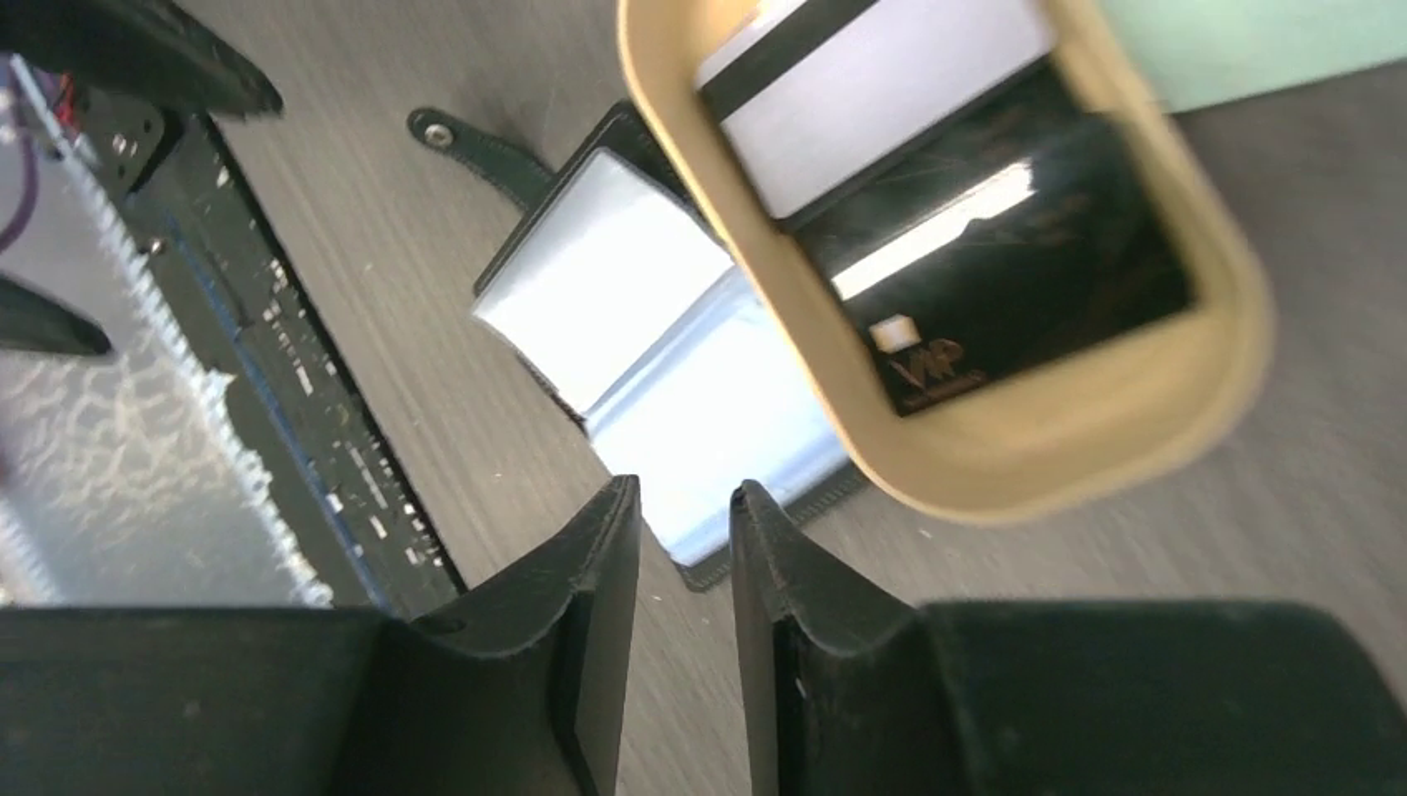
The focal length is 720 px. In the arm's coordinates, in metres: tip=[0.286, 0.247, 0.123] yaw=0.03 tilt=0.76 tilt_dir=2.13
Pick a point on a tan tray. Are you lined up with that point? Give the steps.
Tan tray: at (1092, 423)
Going straight down, the gripper lands at: (818, 394)
Offset right in the picture ≈ 0.081 m
Offset up in the picture ≈ 0.000 m
Picture right, in the arm's axes = (cos(yaw), sin(yaw)) = (cos(0.03), sin(0.03)) = (1.000, 0.030)
Picture up, in the arm's axes = (-sin(yaw), cos(yaw)) = (-0.030, 1.000)
Move = offset right · picture right + offset up · picture up = 0.081 · (1.000, 0.030) + 0.000 · (-0.030, 1.000) = (0.081, 0.002) m
New position = tip + move = (0.286, 0.247) + (0.081, 0.002) = (0.367, 0.249) m
Distance to move = √(0.081² + 0.002²) = 0.081 m
Lined up (within 0.02 m)? 0.081 ≥ 0.02, so no
